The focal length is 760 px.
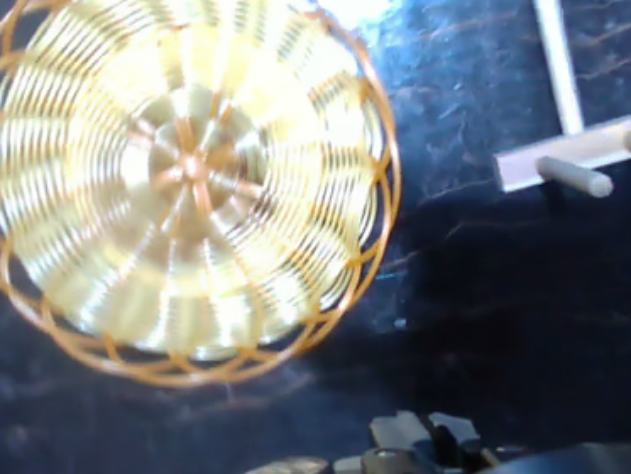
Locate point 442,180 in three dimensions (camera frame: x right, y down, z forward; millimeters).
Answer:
(67, -30, 409)

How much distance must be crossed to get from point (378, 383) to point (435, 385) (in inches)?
1.26

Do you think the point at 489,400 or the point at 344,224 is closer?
the point at 344,224

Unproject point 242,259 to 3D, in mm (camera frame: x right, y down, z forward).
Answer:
(-39, 12, 412)

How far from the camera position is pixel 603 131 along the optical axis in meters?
0.39

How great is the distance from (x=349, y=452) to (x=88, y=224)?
196 millimetres

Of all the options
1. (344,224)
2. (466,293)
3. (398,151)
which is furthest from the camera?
(466,293)

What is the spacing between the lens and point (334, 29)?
1.217ft

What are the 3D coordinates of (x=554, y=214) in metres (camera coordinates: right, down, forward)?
(0.125, -0.012, 0.409)

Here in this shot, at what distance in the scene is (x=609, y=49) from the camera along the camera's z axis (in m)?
0.39

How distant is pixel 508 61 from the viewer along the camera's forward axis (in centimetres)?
39.6

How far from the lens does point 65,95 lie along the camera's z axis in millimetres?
394

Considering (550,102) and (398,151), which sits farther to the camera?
(550,102)

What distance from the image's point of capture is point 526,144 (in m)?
0.40

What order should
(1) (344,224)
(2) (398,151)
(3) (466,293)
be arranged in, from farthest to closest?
(3) (466,293)
(1) (344,224)
(2) (398,151)

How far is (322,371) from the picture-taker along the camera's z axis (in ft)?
1.42

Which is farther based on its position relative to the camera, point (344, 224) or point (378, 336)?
point (378, 336)

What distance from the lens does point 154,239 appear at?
0.41 m

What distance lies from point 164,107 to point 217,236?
0.239ft

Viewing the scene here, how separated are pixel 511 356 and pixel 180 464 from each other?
0.662 feet

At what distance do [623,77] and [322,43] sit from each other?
153mm

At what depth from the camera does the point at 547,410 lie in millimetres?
429

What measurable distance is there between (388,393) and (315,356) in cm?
4.6
